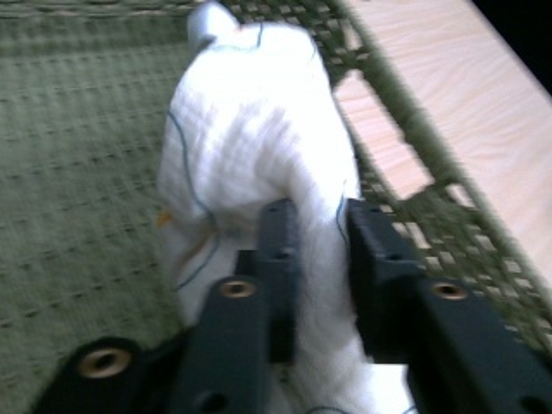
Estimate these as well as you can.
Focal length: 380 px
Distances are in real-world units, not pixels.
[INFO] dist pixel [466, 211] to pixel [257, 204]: 0.124 m
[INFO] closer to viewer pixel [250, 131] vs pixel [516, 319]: pixel [250, 131]
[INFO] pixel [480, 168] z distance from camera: 0.412 m
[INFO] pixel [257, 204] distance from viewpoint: 0.115 m
